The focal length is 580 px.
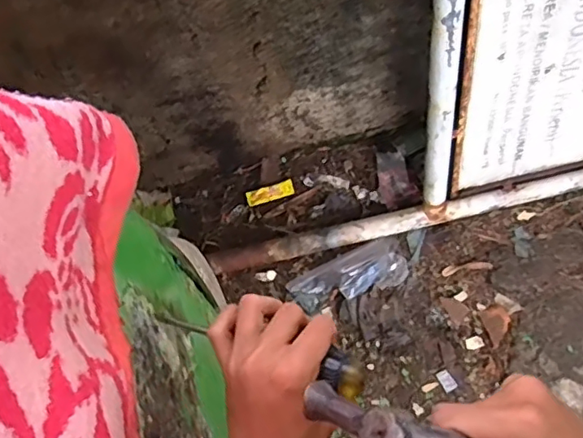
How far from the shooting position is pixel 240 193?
1.526m

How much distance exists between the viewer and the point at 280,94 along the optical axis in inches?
52.32

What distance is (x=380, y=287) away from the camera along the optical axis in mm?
1425

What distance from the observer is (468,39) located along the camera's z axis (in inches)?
42.40

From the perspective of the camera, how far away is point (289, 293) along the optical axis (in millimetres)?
1447

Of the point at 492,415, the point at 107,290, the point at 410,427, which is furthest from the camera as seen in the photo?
the point at 107,290

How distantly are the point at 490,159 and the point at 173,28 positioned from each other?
76.0 cm

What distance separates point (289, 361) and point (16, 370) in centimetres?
15.2

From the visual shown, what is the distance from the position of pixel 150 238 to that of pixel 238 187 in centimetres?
100.8

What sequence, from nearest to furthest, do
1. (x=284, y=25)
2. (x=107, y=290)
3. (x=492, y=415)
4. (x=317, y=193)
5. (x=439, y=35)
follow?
(x=492, y=415) → (x=107, y=290) → (x=439, y=35) → (x=284, y=25) → (x=317, y=193)

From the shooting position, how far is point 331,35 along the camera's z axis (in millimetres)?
1198

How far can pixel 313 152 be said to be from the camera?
5.029 feet

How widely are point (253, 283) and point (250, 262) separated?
79mm

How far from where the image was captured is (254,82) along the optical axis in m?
1.287

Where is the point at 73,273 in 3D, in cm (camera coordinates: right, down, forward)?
(-12.9, 3.3, 35.4)

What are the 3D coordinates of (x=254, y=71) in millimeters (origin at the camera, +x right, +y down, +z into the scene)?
(-79, -318, 1255)

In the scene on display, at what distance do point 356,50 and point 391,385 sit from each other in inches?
30.72

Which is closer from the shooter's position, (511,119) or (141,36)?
(141,36)

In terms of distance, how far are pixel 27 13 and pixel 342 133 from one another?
2.520 ft

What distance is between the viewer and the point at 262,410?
368mm

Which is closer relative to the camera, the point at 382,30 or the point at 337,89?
the point at 382,30

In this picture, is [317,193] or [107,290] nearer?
[107,290]

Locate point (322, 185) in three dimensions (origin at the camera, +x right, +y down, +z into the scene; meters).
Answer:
(0.082, -0.088, 1.503)
